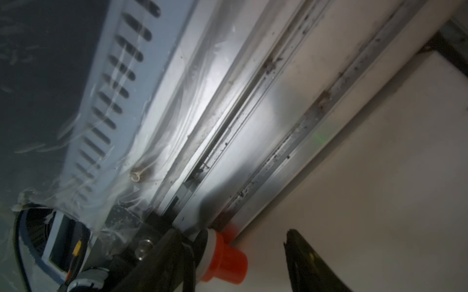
> Sideways adjustment for the orange stamp at 225,263? I need it in centimetres. Positive means right.
-0.5
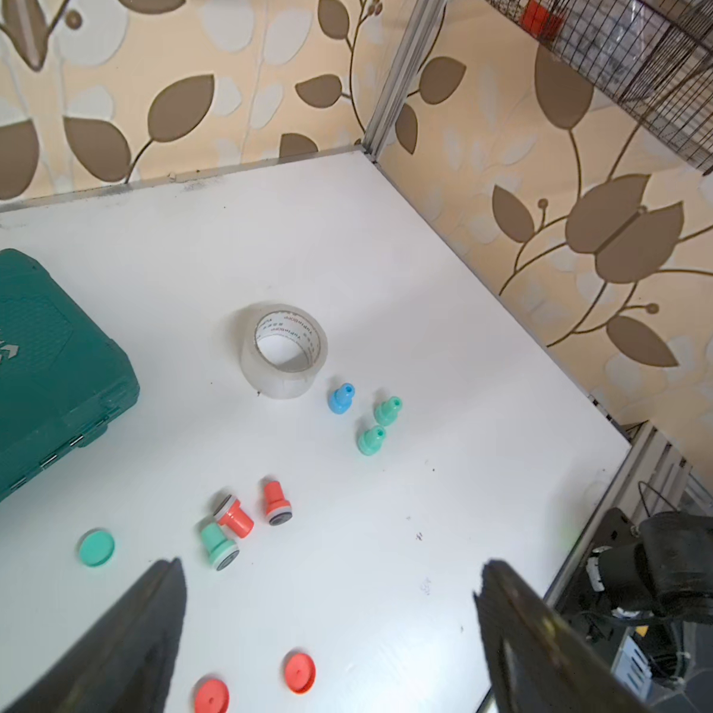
> Sideways adjustment for the blue stamp at 341,398? I need it in centimetres. Count right as positive.
1.1
